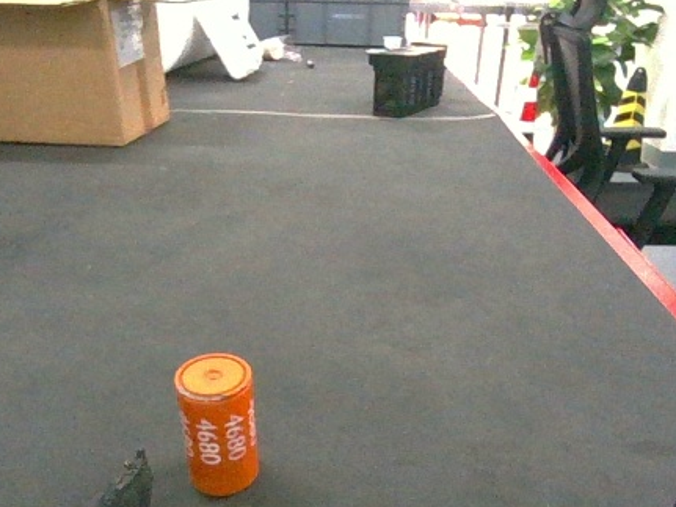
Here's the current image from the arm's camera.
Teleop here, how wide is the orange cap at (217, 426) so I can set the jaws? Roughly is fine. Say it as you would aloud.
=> Forty-two millimetres.
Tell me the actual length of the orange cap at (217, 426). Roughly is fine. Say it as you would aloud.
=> Ninety-two millimetres.
